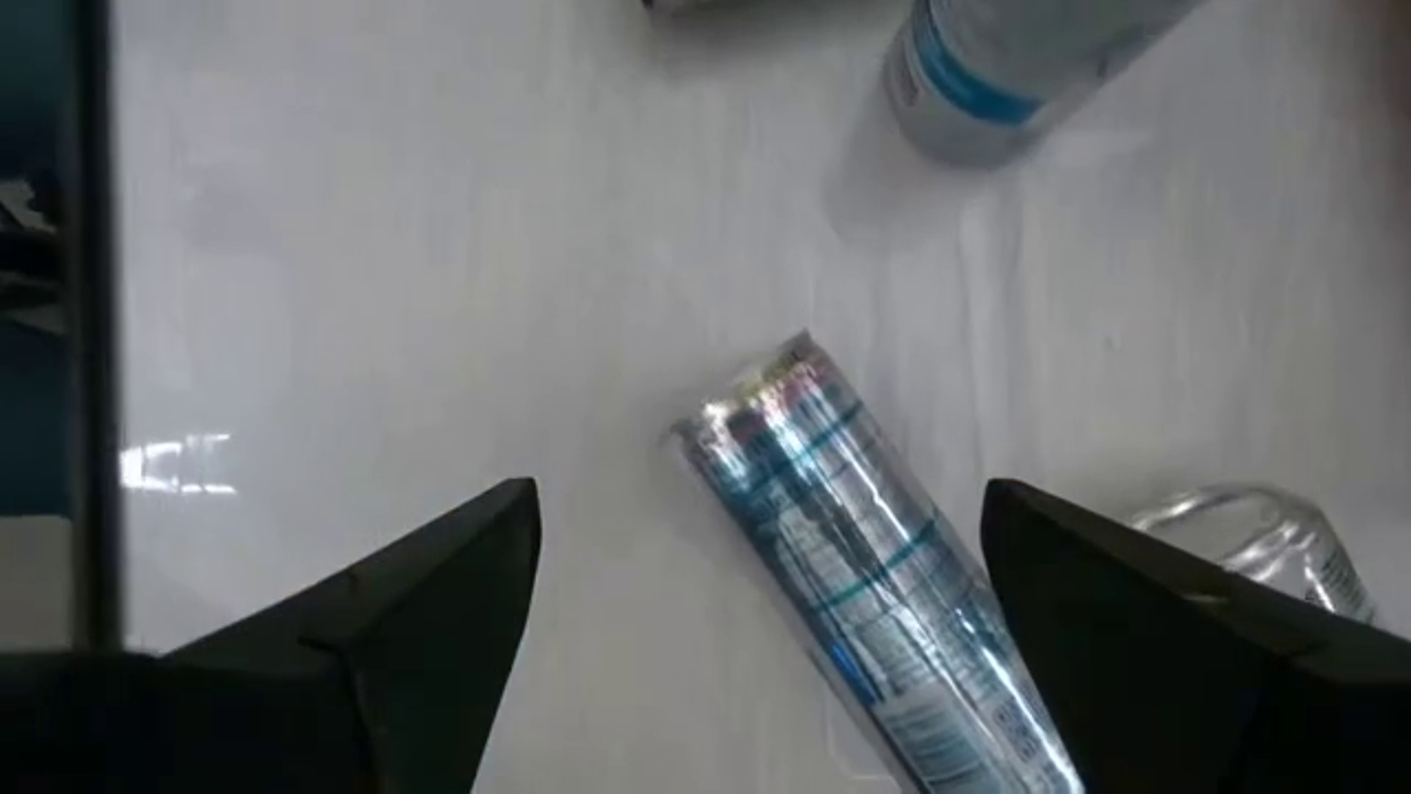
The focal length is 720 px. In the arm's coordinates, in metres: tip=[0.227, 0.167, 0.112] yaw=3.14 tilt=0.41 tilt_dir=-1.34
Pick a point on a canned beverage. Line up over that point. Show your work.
Canned beverage: pixel (865, 554)
Going straight down, the gripper lands at: (772, 481)
Error right in the image ≈ 0.023 m
Error up in the image ≈ -0.018 m
Image right, in the arm's axes = (cos(yaw), sin(yaw)) = (cos(3.14), sin(3.14)) = (-1.000, 0.002)
Image up, in the arm's axes = (-sin(yaw), cos(yaw)) = (-0.002, -1.000)
Move = error right × image right + error up × image up = 0.023 × (-1.000, 0.002) + (-0.018) × (-0.002, -1.000) = (-0.023, 0.018) m
Goal = tip + move = (0.227, 0.167) + (-0.023, 0.018) = (0.204, 0.185) m
Length of the move = √((-0.023)² + 0.018²) = 0.029 m
Lined up before the move (within 0.02 m)? 0.029 ≥ 0.02, so no
